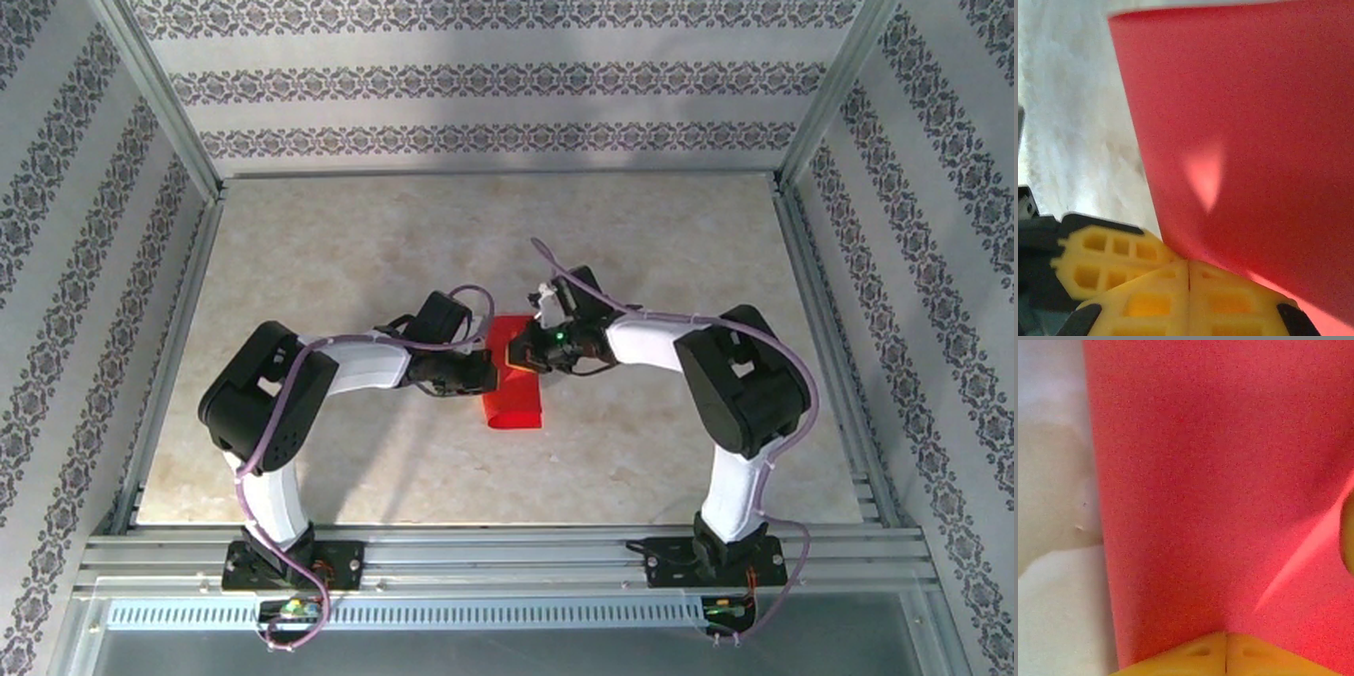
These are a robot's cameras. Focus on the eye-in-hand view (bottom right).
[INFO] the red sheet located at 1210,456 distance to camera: 7.9 cm
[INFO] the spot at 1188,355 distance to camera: 7.3 cm
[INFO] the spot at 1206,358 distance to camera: 7.4 cm
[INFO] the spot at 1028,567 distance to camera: 6.9 cm
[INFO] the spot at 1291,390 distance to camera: 8.6 cm
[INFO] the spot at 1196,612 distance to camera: 8.5 cm
